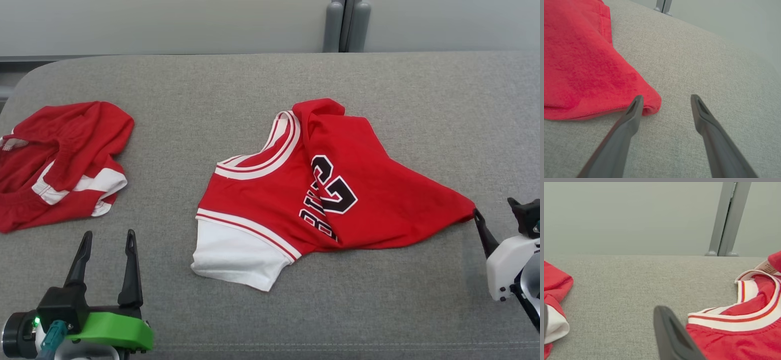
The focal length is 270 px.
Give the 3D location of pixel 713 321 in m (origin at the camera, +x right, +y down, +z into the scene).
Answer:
(0.053, 0.054, 0.299)

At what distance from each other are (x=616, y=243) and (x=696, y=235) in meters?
0.25

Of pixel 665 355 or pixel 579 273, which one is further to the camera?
pixel 579 273

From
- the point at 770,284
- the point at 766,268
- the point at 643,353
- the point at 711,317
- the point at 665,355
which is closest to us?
the point at 665,355

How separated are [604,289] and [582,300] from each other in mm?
40

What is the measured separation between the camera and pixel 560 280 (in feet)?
1.10

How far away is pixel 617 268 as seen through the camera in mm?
434

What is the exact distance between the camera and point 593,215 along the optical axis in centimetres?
79.7

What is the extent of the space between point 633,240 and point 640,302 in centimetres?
53.2

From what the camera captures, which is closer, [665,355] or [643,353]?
[665,355]

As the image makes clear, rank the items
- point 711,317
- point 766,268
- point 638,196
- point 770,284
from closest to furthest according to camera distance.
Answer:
point 711,317 → point 770,284 → point 766,268 → point 638,196

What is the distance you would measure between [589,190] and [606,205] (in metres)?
0.07

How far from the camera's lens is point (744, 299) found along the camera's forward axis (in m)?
0.37

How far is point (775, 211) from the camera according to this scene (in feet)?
2.95

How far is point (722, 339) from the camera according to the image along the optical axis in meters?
0.29

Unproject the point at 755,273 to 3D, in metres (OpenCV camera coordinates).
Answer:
(0.124, 0.006, 0.410)

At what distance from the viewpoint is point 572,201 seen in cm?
76.8

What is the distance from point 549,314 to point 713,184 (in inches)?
27.48

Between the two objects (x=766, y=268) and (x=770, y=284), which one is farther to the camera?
(x=766, y=268)

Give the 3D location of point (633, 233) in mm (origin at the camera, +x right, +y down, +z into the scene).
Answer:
(-90, -117, 843)

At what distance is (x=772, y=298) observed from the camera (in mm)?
337

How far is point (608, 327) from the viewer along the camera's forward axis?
0.29 m
